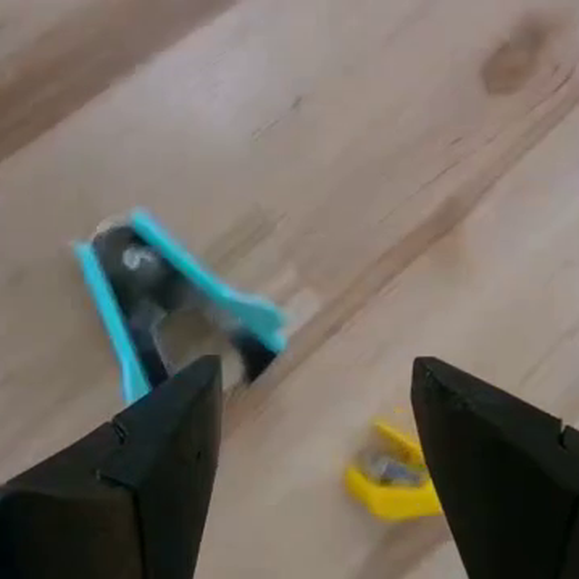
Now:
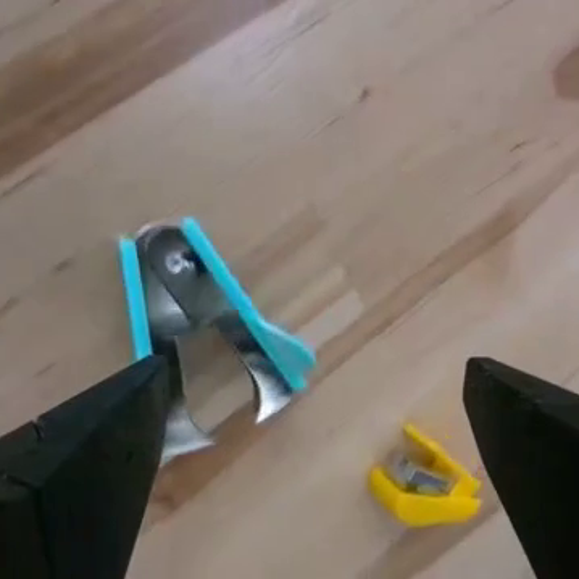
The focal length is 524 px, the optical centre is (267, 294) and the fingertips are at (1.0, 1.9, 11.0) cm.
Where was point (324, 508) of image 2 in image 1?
[304, 506]
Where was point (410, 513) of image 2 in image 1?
[386, 508]
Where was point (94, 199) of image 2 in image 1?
[46, 208]
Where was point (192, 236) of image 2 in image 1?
[143, 235]
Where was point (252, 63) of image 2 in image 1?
[191, 75]
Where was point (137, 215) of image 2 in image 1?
[89, 220]
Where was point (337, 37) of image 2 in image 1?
[269, 48]
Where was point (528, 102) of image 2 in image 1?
[457, 100]
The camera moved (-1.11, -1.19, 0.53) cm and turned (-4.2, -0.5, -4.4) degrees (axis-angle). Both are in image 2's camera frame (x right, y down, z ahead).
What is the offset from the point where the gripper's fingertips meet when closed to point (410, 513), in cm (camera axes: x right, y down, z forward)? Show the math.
Match in image 1: (386, 508)
Lens distortion: small
Without the rotation = (386, 508) rotated by (4.2, 0.5, 4.4) degrees = (373, 473)
Disparity in y = 473 - 513 = -40 px
Pixels from centre = 473 - 294 = 179 px
Depth = (focal length × move down - pixels from centre × move ahead) / disparity = (524 × (-1.19) - 179 × 0.53) / (-40) = (-623.56 - 94.87) / (-40) = -718.43 / (-40) = 18.0 cm
Right of the camera = (x - centre x) × depth / focal length = (410 - 267) × 18.0 / 524 = 4.9 cm
Down from the camera = (y - centre y) × depth / focal length = (513 - 294) × 18.0 / 524 = 7.5 cm
From the fingertips = (right, down, depth) - fingertips = (4.9, 7.5, 18.0) - (1.0, 1.9, 11.0) = (3.9, 5.6, 7.0) cm
Between the fingers? no
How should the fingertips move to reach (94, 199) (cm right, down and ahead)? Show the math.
Match in image 1: (46, 208)
Lens distortion: small
Without the rotation = (46, 208) rotated by (4.2, 0.5, 4.4) degrees = (57, 152)
Disparity in y = 152 - 199 = -47 px
Pixels from centre = 152 - 294 = -142 px
Depth = (focal length × move down - pixels from centre × move ahead) / disparity = (524 × (-1.19) - (-142) × 0.53) / (-47) = (-623.56 - (-75.26)) / (-47) = -548.3 / (-47) = 11.7 cm
Right of the camera = (x - centre x) × depth / focal length = (94 - 267) × 11.7 / 524 = -3.9 cm
Down from the camera = (y - centre y) × depth / focal length = (199 - 294) × 11.7 / 524 = -2.1 cm
From the fingertips = (right, down, depth) - fingertips = (-3.9, -2.1, 11.7) - (1.0, 1.9, 11.0) = (-4.9, -4.0, 0.7) cm
Between the fingers? no
